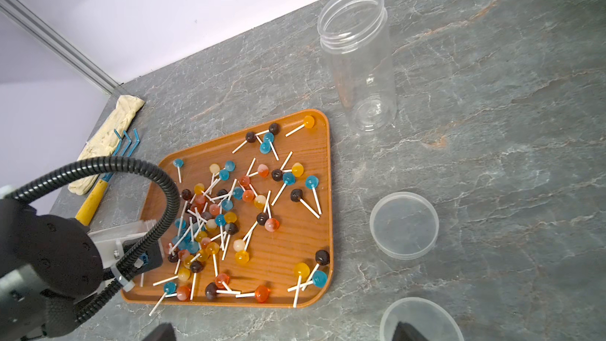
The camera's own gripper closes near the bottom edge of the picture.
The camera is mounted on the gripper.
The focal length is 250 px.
If the jaws kept going straight ahead, would they pass within 30 mm of the brown tray at pixel column 278, row 249? Reply YES or NO.
=> NO
wrist cam: the jar at pixel column 352, row 27 above or below the jaws' center line, how far
Answer in mm. Positive means up.
=> 113
Looking at the image, is the jar at pixel column 352, row 27 situated on the gripper's left or right?
=> right
how much further forward from fingertips to the jar at pixel column 352, row 27
Answer in mm.
=> 176
